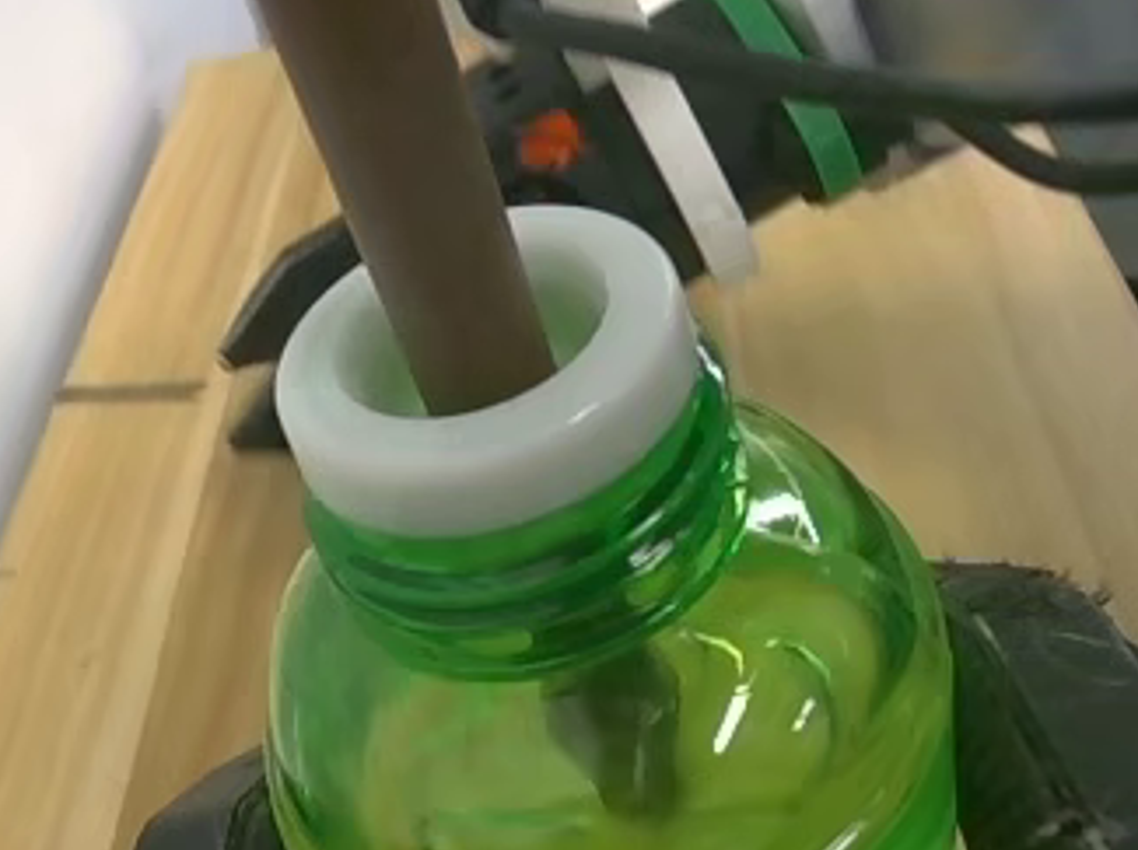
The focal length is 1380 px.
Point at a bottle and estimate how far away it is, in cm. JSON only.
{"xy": [611, 771], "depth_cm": 7.4}
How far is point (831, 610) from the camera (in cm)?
7.8
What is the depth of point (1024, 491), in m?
0.322
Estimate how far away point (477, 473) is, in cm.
6.6
